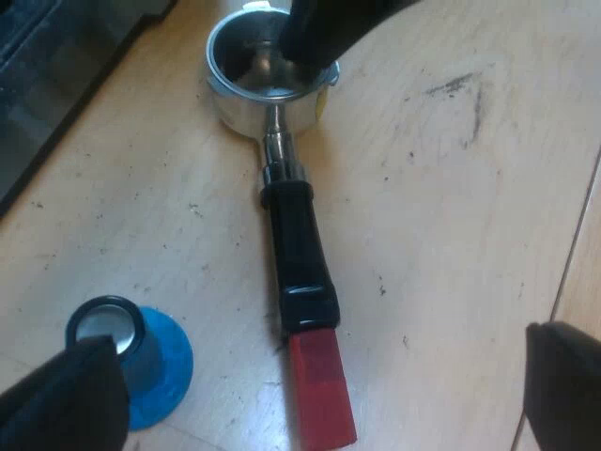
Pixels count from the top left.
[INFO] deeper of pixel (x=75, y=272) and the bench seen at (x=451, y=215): The bench seen at (x=451, y=215).
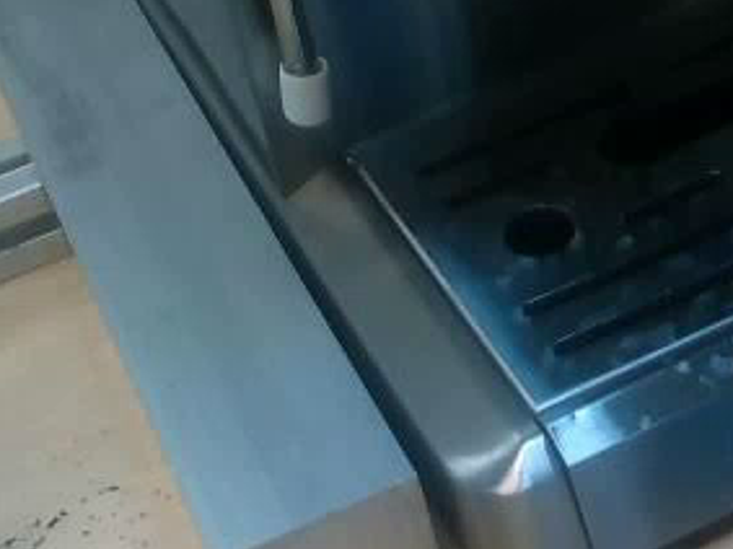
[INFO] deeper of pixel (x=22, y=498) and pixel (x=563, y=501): Pixel (x=22, y=498).
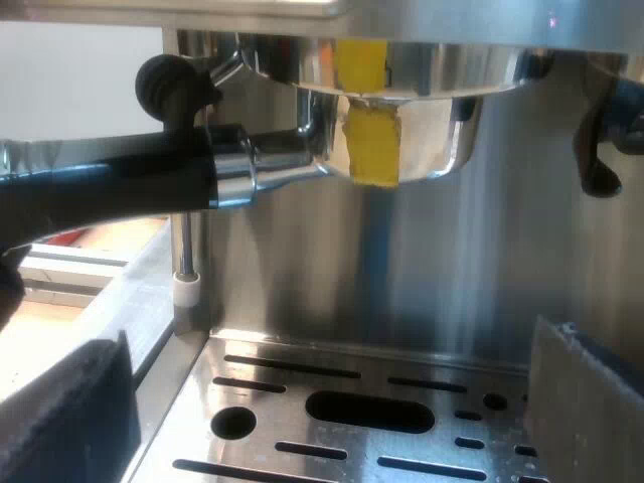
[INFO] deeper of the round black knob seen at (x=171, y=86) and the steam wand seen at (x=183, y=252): The steam wand.
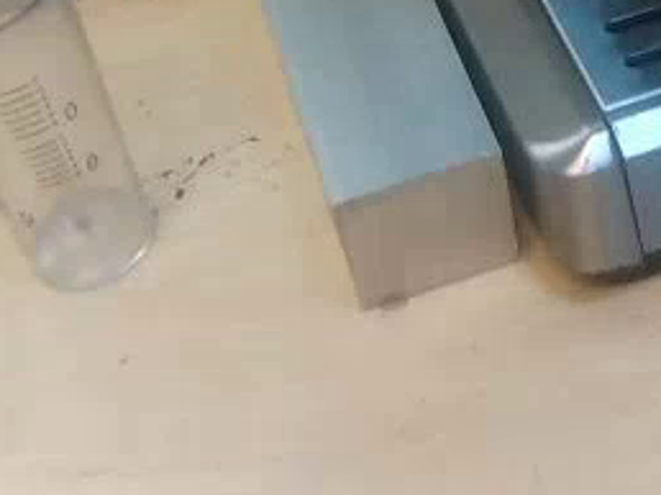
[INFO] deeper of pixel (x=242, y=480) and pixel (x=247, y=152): Pixel (x=247, y=152).
